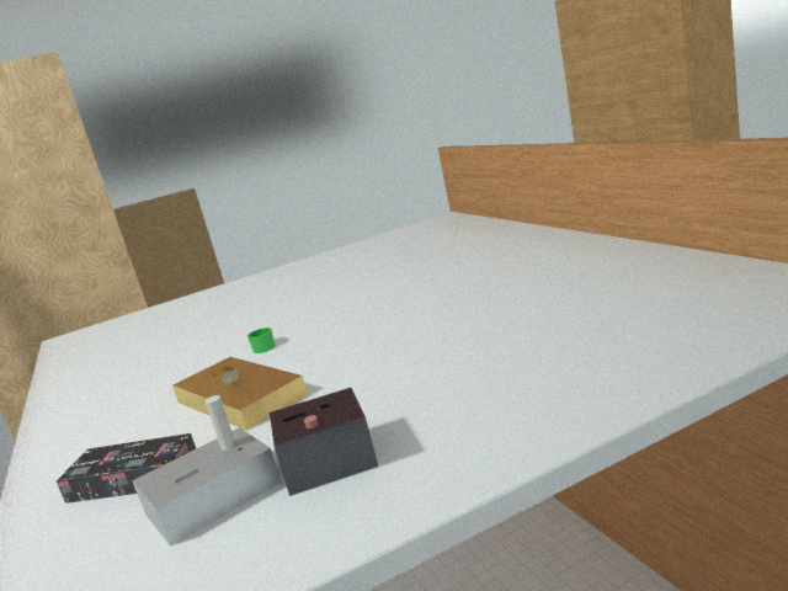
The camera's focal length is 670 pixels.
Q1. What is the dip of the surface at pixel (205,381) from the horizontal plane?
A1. 0°

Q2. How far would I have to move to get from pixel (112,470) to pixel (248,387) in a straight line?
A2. 22 cm

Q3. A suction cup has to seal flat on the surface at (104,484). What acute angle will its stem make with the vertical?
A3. 90°

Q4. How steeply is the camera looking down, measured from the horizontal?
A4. 17°

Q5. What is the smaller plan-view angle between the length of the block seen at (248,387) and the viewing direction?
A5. 41°

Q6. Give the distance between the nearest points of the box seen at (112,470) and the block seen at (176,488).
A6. 2 cm

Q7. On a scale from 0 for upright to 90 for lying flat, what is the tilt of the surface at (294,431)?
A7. 90°

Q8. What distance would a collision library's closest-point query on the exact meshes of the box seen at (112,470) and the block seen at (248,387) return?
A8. 7 cm

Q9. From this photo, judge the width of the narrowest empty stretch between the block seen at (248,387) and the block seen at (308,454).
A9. 11 cm

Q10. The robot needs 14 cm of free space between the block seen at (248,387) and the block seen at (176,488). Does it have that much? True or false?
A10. false

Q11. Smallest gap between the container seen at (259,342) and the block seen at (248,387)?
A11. 7 cm

